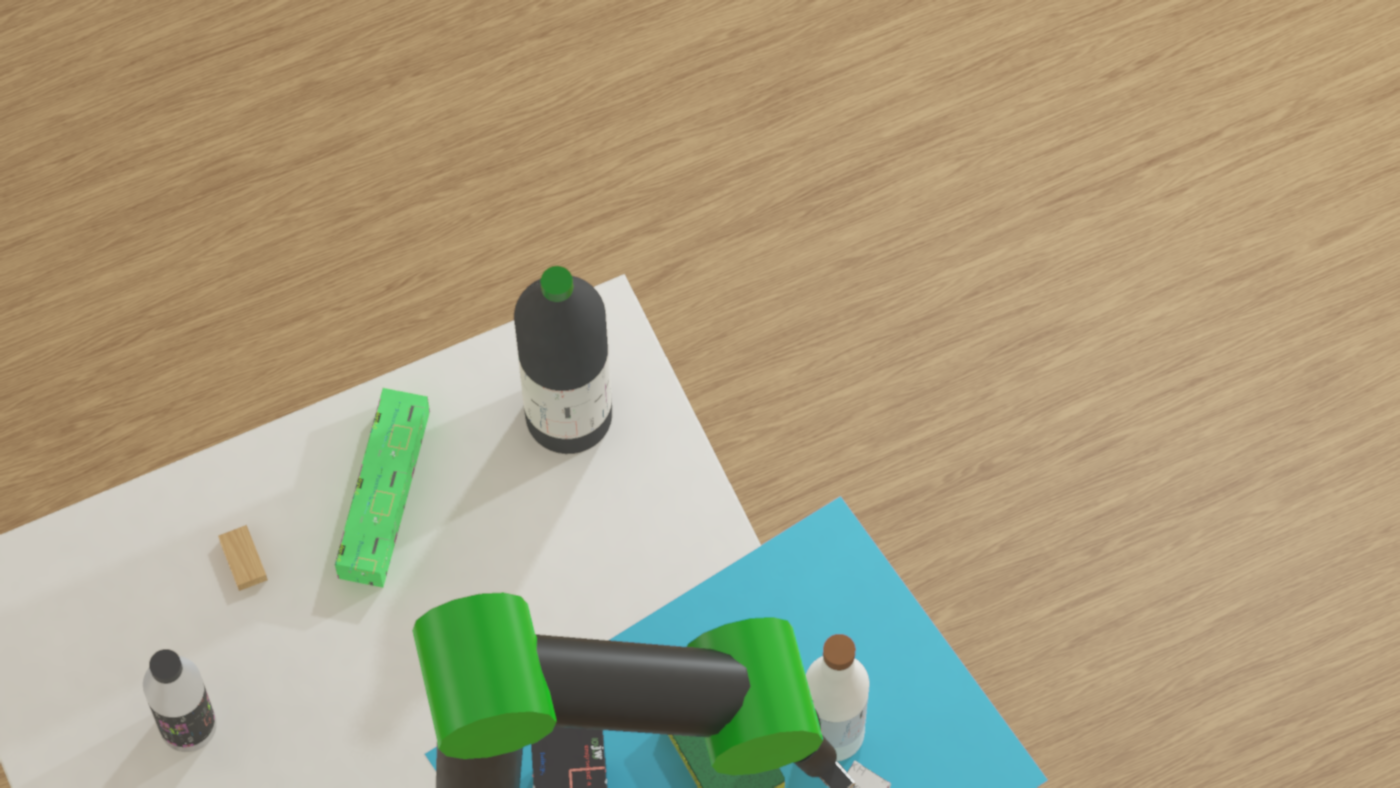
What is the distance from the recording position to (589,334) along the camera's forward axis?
3.741 m

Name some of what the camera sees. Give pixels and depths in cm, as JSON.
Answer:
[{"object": "block", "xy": [242, 557], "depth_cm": 389.7}, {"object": "box", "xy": [382, 487], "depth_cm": 390.0}]

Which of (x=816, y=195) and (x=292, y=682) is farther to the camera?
(x=816, y=195)

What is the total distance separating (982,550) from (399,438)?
953 mm

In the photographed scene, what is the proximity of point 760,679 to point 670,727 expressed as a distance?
0.085 m

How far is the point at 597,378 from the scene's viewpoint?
3825 millimetres

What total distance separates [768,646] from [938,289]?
1646 millimetres

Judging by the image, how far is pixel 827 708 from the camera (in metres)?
3.694

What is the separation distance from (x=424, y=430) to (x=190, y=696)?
401 millimetres

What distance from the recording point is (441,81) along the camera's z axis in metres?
4.881

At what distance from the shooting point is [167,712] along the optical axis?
3727mm

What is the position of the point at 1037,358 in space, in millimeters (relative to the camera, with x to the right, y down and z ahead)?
(402, -42, 4725)

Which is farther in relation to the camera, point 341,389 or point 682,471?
point 341,389

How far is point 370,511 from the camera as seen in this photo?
3.890 meters

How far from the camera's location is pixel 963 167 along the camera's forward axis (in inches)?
190.10

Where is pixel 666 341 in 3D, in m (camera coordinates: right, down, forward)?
(-0.040, -0.063, 4.737)

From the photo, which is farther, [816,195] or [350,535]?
[816,195]

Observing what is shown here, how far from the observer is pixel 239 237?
4.796 meters
